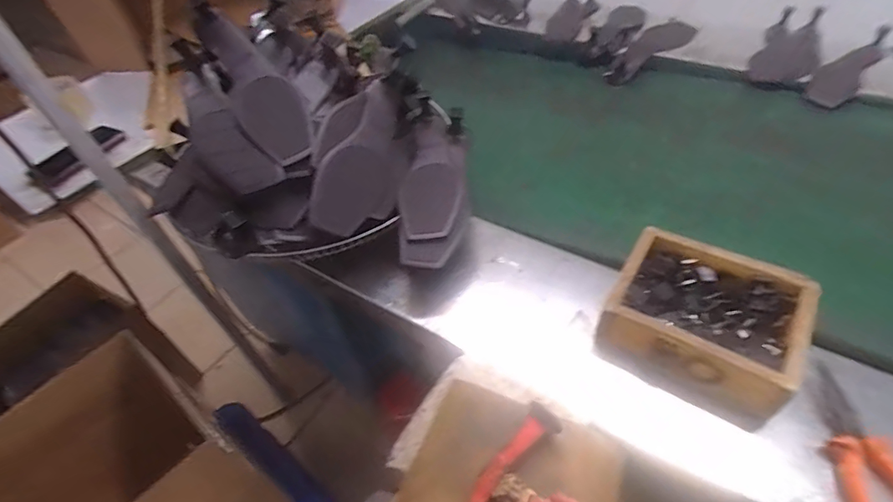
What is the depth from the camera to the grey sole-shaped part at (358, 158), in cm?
59.1
